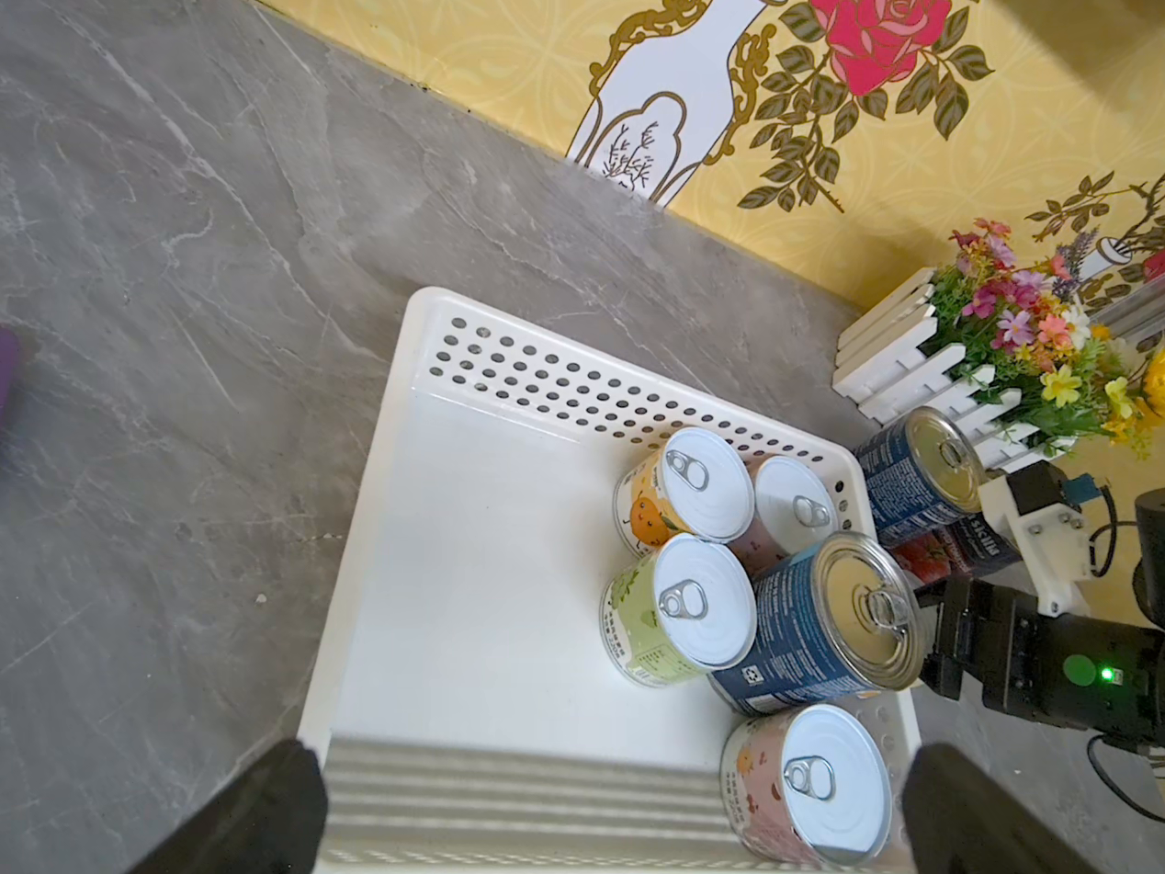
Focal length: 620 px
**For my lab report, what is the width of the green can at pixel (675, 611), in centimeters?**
I'd say 9.5 centimeters.

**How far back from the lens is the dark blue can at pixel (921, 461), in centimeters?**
About 45.9 centimeters from the camera.

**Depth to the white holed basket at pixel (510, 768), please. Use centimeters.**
About 32.7 centimeters from the camera.

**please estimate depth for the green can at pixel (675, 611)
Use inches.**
The camera is 13.8 inches from the green can at pixel (675, 611).

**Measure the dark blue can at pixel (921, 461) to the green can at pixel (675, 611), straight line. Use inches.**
Close to 9.3 inches.

